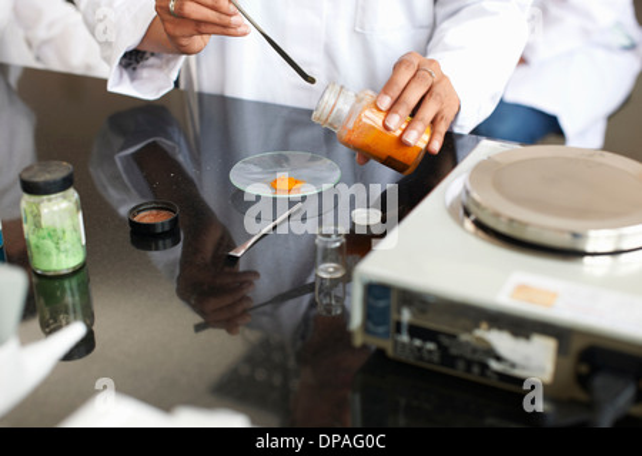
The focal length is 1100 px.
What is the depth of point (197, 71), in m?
1.371
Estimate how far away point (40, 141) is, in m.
1.132
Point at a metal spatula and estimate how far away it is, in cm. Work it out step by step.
Pixel: (263, 231)
Edges: (228, 255), (301, 203)
Apparent size = √((301 − 228)² + (255 − 203)²) = 90 px
Actual size ≈ 7.4 cm
Depth = focal length × actual size ÷ apparent size = 1100 × 7.4 ÷ 90 = 90.4 cm
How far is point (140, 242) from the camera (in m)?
0.926
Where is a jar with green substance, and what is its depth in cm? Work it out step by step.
Pixel: (52, 218)
Edges: (44, 161), (60, 274)
Apparent size = √((60 − 44)² + (274 − 161)²) = 114 px
Actual size ≈ 8.8 cm
Depth = focal length × actual size ÷ apparent size = 1100 × 8.8 ÷ 114 = 84.9 cm
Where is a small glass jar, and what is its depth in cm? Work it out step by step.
Pixel: (367, 128)
Edges: (321, 96), (418, 163)
Apparent size = √((418 − 321)² + (163 − 96)²) = 118 px
Actual size ≈ 10.2 cm
Depth = focal length × actual size ÷ apparent size = 1100 × 10.2 ÷ 118 = 95.1 cm
